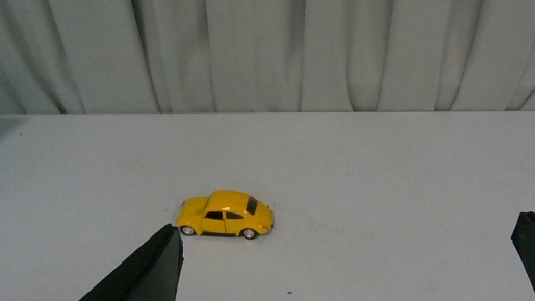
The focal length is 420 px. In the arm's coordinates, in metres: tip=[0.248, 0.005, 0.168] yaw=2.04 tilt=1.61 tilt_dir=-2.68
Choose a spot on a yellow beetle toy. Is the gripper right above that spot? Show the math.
Yellow beetle toy: at (225, 215)
Going straight down, the gripper lands: below the picture
Gap right in the picture ≈ -0.082 m
Gap up in the picture ≈ 0.251 m
Picture right, in the arm's axes = (cos(yaw), sin(yaw)) = (cos(2.04), sin(2.04)) = (-0.452, 0.892)
Picture up, in the arm's axes = (-sin(yaw), cos(yaw)) = (-0.892, -0.452)
Move = gap right × picture right + gap up × picture up = -0.082 × (-0.452, 0.892) + 0.251 × (-0.892, -0.452) = (-0.187, -0.187) m
Target = tip + move = (0.248, 0.005) + (-0.187, -0.187) = (0.061, -0.182) m
Length of the move = √((-0.187)² + (-0.187)²) = 0.264 m
Lined up (within 0.02 m)? 0.264 ≥ 0.02, so no
